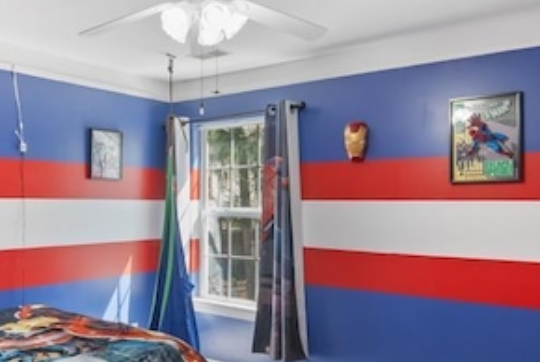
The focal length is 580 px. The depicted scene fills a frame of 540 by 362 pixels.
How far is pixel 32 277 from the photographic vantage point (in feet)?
12.0

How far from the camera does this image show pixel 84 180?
4038 mm

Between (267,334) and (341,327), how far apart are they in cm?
51

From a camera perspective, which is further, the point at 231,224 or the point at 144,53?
the point at 231,224

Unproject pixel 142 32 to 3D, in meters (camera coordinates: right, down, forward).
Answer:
(-0.76, -0.86, 3.37)

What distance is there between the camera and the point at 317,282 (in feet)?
13.0

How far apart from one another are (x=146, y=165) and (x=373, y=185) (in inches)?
72.0

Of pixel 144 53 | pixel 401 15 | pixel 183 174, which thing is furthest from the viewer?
pixel 183 174

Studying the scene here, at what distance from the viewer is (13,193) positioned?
3.56 m

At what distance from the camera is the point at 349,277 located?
3838mm

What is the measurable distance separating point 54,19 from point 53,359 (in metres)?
1.81

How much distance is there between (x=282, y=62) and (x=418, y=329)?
1998 millimetres

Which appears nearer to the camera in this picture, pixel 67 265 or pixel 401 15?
pixel 401 15

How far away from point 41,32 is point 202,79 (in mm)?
1503

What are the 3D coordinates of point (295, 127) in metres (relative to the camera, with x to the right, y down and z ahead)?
(0.15, -0.35, 4.06)

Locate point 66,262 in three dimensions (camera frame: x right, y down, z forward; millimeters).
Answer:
(-1437, 570, 3869)

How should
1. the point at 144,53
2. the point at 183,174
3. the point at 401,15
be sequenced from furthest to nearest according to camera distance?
the point at 183,174 → the point at 144,53 → the point at 401,15

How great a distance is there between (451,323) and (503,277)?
15.8 inches

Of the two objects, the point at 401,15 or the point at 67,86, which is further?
the point at 67,86

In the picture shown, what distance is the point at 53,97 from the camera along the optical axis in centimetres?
384

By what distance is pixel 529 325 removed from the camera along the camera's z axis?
3221 millimetres

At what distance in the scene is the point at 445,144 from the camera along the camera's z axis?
3.50 metres

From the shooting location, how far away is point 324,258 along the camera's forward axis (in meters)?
3.95
